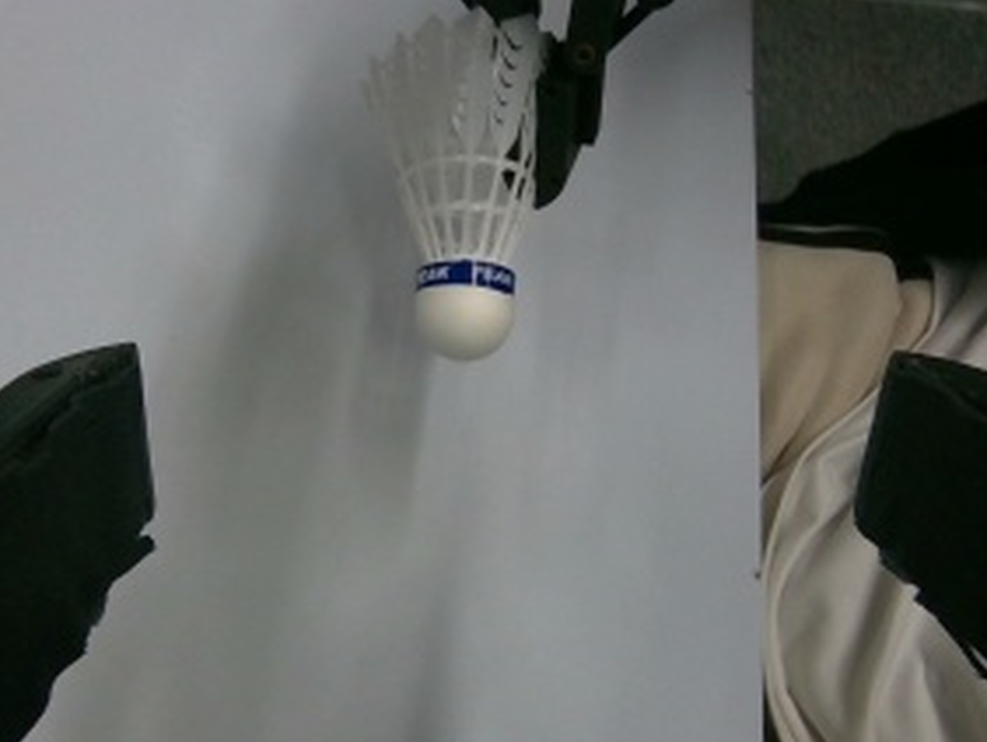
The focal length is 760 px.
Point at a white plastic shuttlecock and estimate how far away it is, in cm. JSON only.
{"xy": [453, 85], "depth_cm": 18.7}
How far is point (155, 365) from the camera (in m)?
0.28
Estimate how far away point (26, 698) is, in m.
0.07
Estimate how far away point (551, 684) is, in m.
0.24
